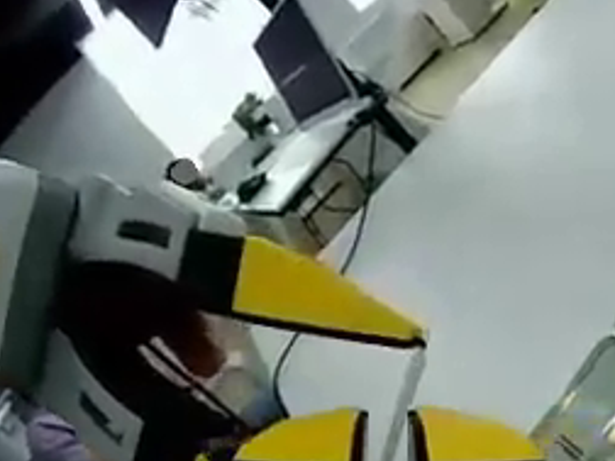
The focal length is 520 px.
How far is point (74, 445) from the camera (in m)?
0.93
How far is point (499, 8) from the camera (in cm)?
443.7
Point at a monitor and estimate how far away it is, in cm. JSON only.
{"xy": [306, 71], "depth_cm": 100.1}
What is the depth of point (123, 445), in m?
0.13
